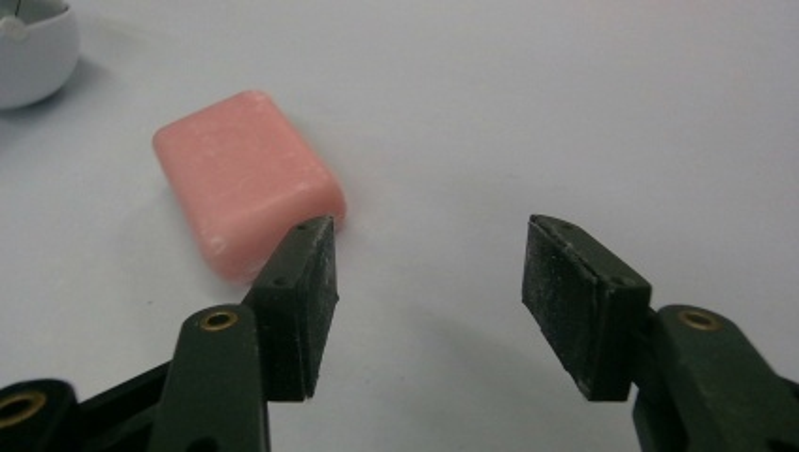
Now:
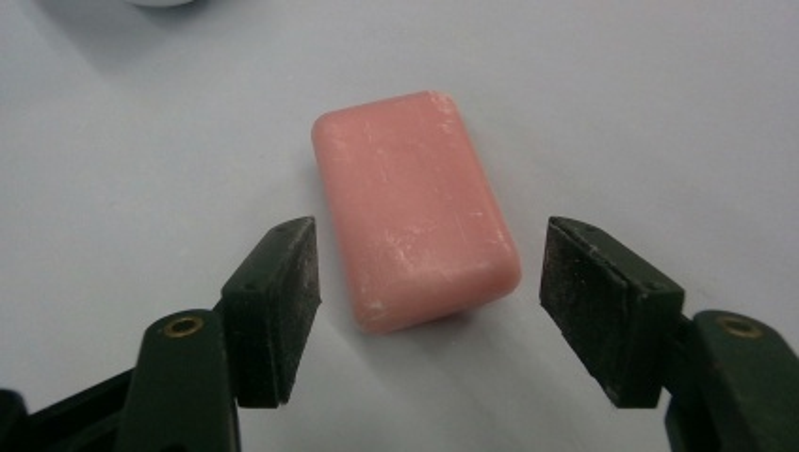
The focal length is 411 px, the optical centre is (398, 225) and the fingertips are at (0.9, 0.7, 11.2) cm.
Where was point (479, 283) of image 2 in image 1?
[302, 201]
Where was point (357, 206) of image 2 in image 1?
[191, 179]
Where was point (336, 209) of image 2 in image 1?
[176, 186]
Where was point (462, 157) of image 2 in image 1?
[273, 123]
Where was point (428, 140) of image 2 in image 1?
[245, 120]
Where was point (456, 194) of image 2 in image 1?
[271, 148]
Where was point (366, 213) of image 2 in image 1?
[199, 181]
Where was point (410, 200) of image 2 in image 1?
[234, 162]
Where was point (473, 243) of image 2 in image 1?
[289, 175]
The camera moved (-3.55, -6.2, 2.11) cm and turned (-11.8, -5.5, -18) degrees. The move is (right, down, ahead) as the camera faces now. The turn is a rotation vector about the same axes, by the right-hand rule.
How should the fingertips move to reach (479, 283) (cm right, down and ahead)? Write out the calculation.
Match in image 1: (302, 201)
Lens distortion: small
With the camera's turn undone = (302, 201) rotated by (11.8, 5.5, 18) degrees = (365, 93)
Shift in y = 93 - 283 = -190 px
Pixels from centre = 93 - 225 = -132 px
Depth = (focal length * move down - pixels from centre * move ahead) / shift = (411 * (-6.2) - (-132) * 2.11) / (-190) = (-2548.2 - (-278.52)) / (-190) = -2269.68 / (-190) = 11.9 cm
Right of the camera = (x - centre x) * depth / focal length = (479 - 398) * 11.9 / 411 = 2.3 cm
Down from the camera = (y - centre y) * depth / focal length = (283 - 225) * 11.9 / 411 = 1.7 cm
Offset = (right, down, depth) - fingertips = (2.3, 1.7, 11.9) - (0.9, 0.7, 11.2) = (1.4, 1.0, 0.7) cm
Between the fingers? maybe
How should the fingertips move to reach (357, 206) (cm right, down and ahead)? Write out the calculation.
Match in image 1: (191, 179)
Lens distortion: small
With the camera's turn undone = (191, 179) rotated by (11.8, 5.5, 18) degrees = (265, 37)
Shift in y = 37 - 206 = -169 px
Pixels from centre = 37 - 225 = -188 px
Depth = (focal length * move down - pixels from centre * move ahead) / shift = (411 * (-6.2) - (-188) * 2.11) / (-169) = (-2548.2 - (-396.68)) / (-169) = -2151.52 / (-169) = 12.7 cm
Right of the camera = (x - centre x) * depth / focal length = (357 - 398) * 12.7 / 411 = -1.3 cm
Down from the camera = (y - centre y) * depth / focal length = (206 - 225) * 12.7 / 411 = -0.6 cm
Offset = (right, down, depth) - fingertips = (-1.3, -0.6, 12.7) - (0.9, 0.7, 11.2) = (-2.2, -1.3, 1.5) cm
Between the fingers? no
